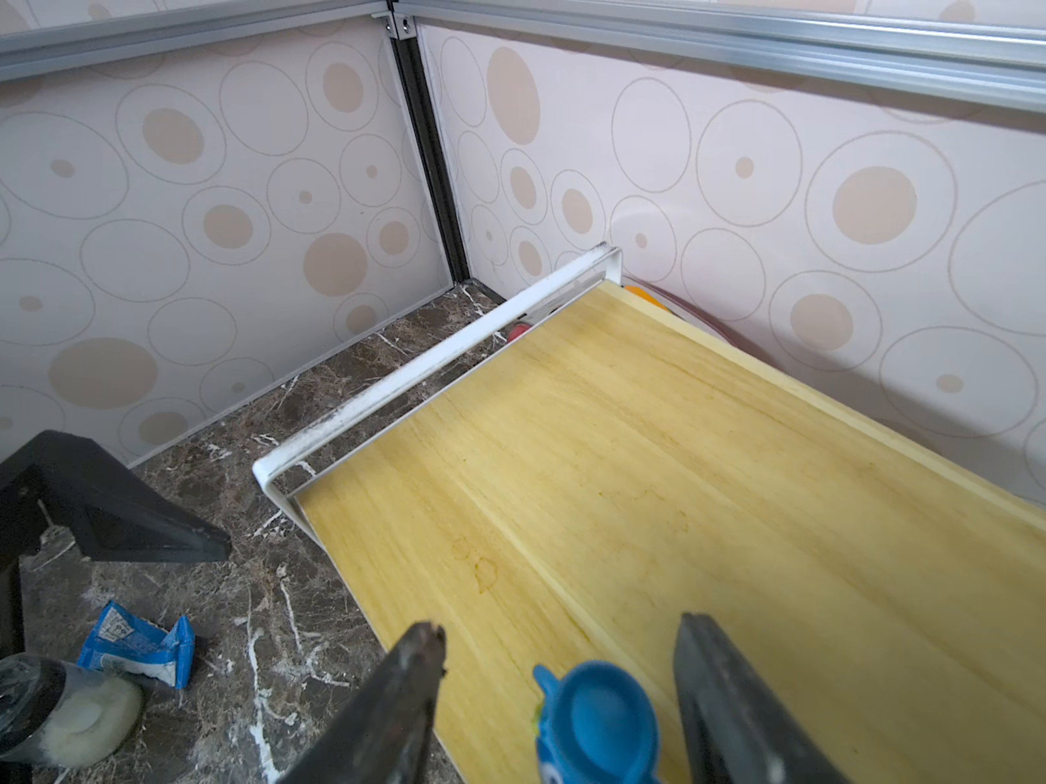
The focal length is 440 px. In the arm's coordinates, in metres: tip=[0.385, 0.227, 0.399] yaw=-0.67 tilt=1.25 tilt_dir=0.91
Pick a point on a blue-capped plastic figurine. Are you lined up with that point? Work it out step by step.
Blue-capped plastic figurine: at (597, 722)
Spot straight below the gripper: (564, 649)
Offset right in the image ≈ 0.007 m
Offset up in the image ≈ -0.014 m
Image right, in the arm's axes = (cos(yaw), sin(yaw)) = (cos(-0.67), sin(-0.67)) = (0.784, -0.621)
Image up, in the arm's axes = (-sin(yaw), cos(yaw)) = (0.621, 0.784)
Move = offset right · image right + offset up · image up = 0.007 · (0.784, -0.621) + (-0.014) · (0.621, 0.784) = (-0.003, -0.015) m
New position = tip + move = (0.385, 0.227) + (-0.003, -0.015) = (0.382, 0.212) m
Distance to move = √((-0.003)² + (-0.015)²) = 0.015 m
Lined up (within 0.02 m)? 0.015 < 0.02, so yes
